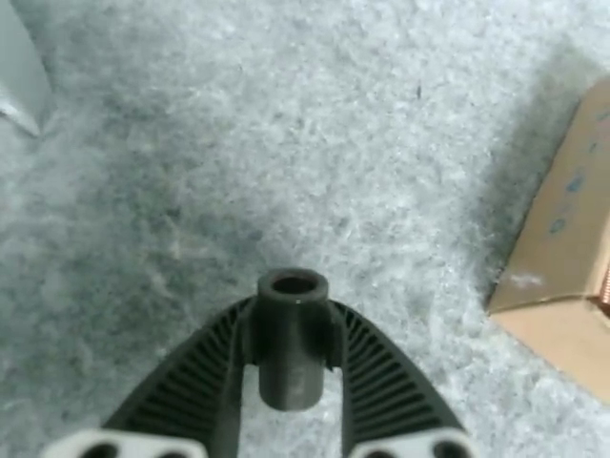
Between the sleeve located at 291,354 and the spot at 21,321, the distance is 8.4 centimetres.
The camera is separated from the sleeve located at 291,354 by 11.3 centimetres.
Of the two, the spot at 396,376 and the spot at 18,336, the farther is the spot at 18,336.
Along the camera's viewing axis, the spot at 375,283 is 16.4 centimetres out.
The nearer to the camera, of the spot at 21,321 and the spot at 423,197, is the spot at 21,321.
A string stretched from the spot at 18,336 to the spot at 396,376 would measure 11.2 centimetres.
